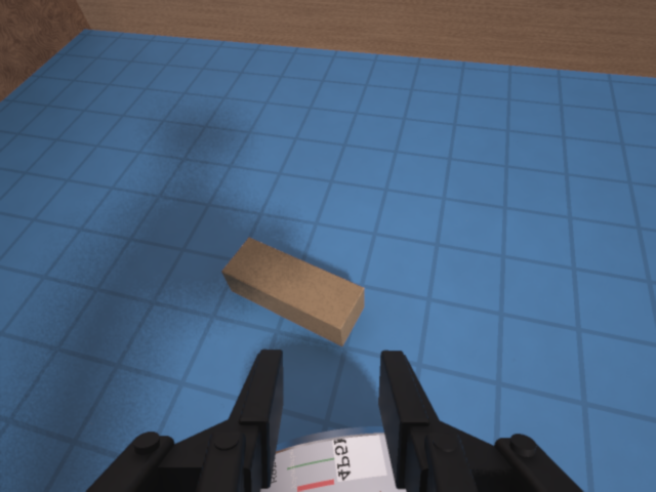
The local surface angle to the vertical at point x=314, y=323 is 0 degrees.
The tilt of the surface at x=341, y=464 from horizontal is 6 degrees.
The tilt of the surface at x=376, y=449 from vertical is 62 degrees.
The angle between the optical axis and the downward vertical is 36 degrees.
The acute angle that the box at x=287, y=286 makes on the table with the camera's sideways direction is 29 degrees.
